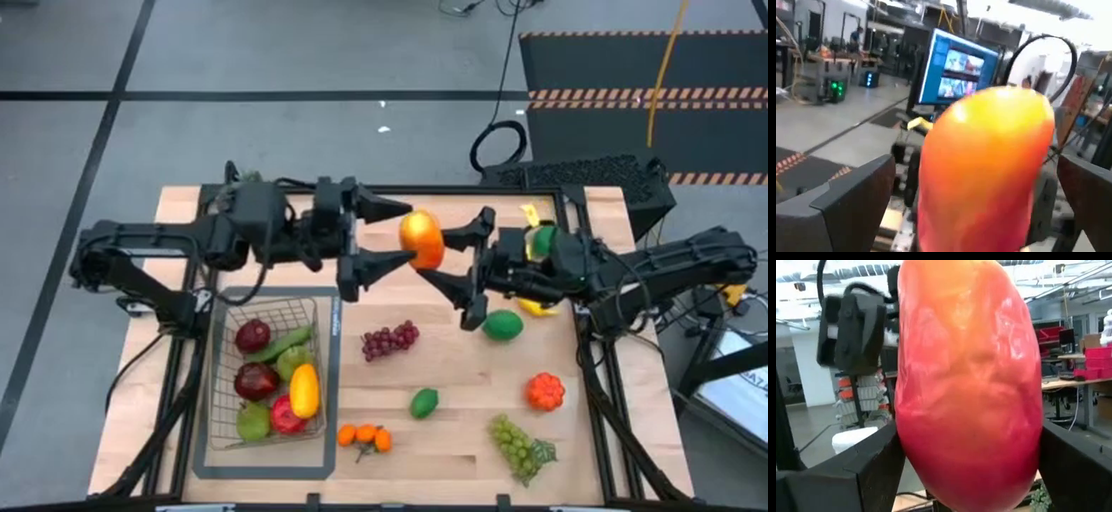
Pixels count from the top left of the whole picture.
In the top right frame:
**Question:** The mango seen at column 987, row 161: lateral and vertical shift needed to align the TCP (cm)? Roughly is fine.
**Answer:** right: 0, up: 1

